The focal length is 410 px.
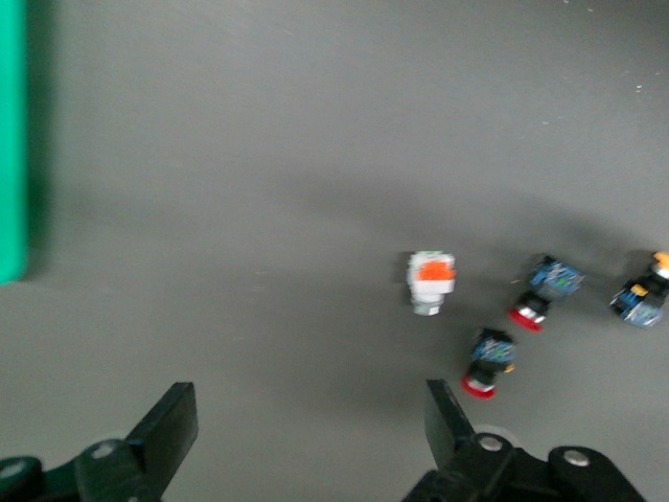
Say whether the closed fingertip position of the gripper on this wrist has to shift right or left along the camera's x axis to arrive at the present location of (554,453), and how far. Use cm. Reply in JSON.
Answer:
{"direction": "right", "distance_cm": 6.5}

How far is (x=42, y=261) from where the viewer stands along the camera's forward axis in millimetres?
405

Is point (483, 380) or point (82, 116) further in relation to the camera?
point (483, 380)

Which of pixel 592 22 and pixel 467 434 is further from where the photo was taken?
pixel 592 22

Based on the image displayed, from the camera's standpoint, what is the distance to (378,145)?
37.2 cm

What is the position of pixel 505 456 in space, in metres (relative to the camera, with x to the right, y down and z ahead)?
(0.042, 0.050, 0.101)

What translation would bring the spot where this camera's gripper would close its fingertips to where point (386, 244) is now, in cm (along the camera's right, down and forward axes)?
(6.0, -7.4, 24.8)

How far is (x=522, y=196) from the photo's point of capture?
396 millimetres

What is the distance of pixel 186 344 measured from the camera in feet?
1.484

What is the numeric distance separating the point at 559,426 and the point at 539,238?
0.274 metres

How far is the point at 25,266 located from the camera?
1.331 ft

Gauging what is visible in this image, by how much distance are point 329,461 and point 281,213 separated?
346 mm

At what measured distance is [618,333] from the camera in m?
0.466

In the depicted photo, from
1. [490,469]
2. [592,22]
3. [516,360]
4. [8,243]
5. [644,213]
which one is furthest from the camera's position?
[516,360]

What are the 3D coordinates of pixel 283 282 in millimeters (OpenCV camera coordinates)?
(-56, 29, 426)

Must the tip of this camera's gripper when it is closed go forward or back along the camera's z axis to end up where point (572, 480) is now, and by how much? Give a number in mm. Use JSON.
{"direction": "back", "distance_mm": 73}

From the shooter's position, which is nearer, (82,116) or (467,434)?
(467,434)

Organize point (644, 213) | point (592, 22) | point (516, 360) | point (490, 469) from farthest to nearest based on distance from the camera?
point (516, 360) > point (644, 213) > point (592, 22) > point (490, 469)

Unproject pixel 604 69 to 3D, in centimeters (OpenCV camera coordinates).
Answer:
(23.4, -16.3, 35.2)

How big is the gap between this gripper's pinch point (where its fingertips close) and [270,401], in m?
0.352

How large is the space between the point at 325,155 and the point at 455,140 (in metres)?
0.120

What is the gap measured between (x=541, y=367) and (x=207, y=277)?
40.1cm

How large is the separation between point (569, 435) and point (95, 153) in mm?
643

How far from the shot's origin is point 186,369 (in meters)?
0.466

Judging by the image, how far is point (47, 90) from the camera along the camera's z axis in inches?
13.46

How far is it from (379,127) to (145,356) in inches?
14.01

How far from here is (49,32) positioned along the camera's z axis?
32.5cm
